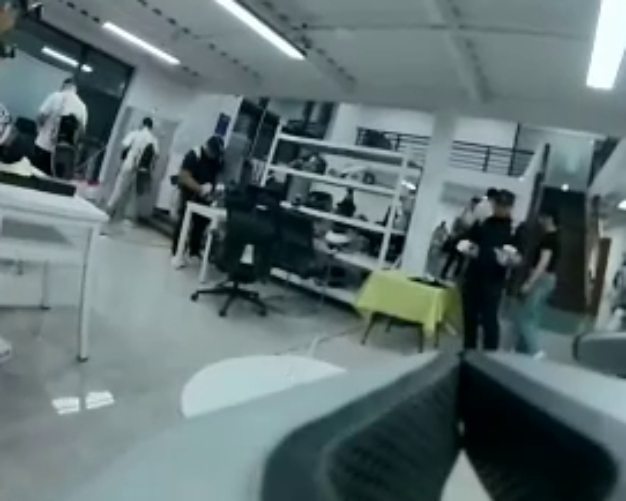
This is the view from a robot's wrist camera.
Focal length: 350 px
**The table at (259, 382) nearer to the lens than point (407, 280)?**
yes

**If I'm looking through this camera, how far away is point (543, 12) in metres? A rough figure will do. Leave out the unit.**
1.8

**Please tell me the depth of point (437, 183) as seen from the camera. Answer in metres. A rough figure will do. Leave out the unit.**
3.9

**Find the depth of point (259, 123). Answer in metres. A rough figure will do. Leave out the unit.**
5.9

